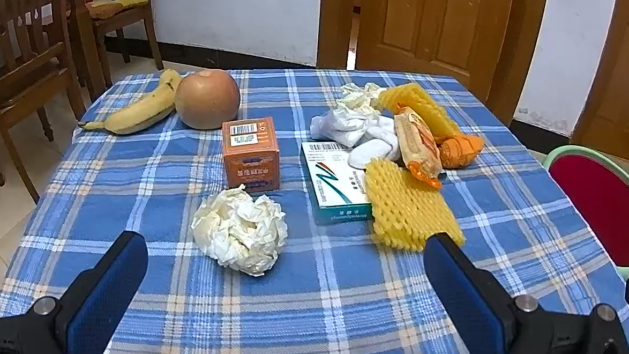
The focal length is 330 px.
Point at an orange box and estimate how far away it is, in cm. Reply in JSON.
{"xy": [252, 150], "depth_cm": 25.7}
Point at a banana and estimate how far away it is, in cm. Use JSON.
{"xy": [156, 105], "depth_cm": 35.5}
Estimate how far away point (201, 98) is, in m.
0.328
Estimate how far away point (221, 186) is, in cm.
28.8
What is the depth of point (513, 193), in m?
0.288
